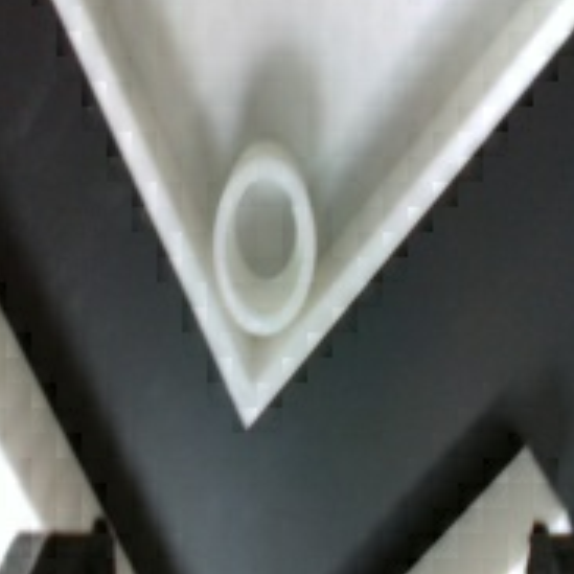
From the viewpoint of this photo, the surface at (462,268) is 191 millimeters away.
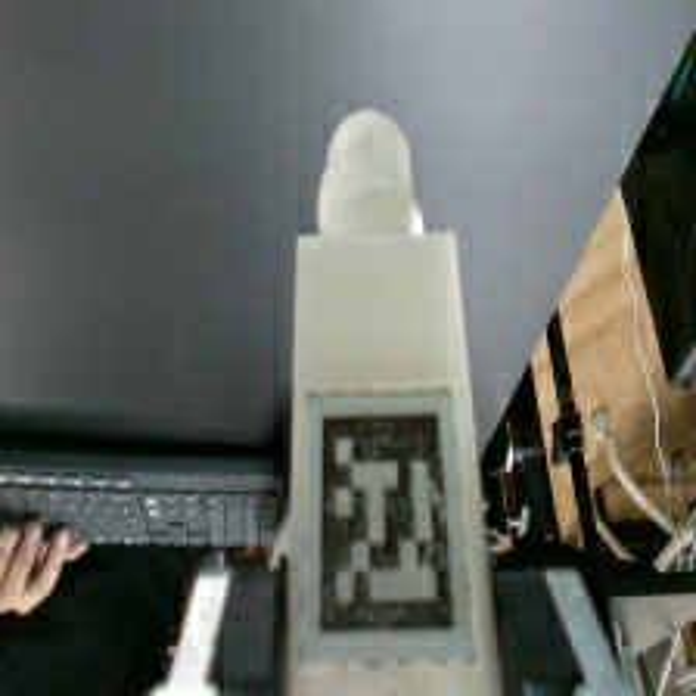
From the viewpoint of this photo, the surface at (480,163) is 308 millimeters away.
